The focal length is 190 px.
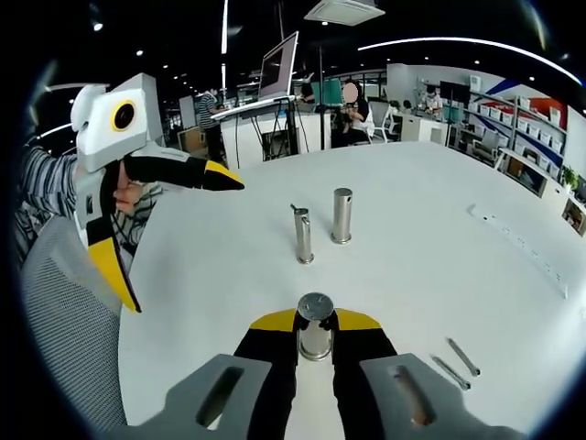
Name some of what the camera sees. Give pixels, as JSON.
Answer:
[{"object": "grey chair", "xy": [64, 340]}]

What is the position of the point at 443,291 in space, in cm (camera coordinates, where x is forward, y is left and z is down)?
(15.5, -14.4, 7.1)

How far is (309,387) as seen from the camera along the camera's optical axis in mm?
104

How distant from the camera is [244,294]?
0.579 ft

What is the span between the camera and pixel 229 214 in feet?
0.987

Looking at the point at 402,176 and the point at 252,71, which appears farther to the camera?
the point at 252,71

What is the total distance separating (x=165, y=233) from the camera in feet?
0.883

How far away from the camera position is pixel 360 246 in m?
0.224

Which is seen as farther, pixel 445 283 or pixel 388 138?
pixel 388 138

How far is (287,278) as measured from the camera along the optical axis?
0.632 feet

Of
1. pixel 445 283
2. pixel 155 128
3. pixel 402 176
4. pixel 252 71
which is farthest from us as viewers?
pixel 252 71

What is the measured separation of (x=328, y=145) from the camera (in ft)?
6.748

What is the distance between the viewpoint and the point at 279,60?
498 mm

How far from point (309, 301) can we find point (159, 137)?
429.0 centimetres

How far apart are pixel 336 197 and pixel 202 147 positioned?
4.763 meters

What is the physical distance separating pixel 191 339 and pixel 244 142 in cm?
197.0

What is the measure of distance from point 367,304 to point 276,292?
0.088 metres

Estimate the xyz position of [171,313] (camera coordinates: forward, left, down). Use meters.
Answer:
(0.152, 0.141, 0.094)
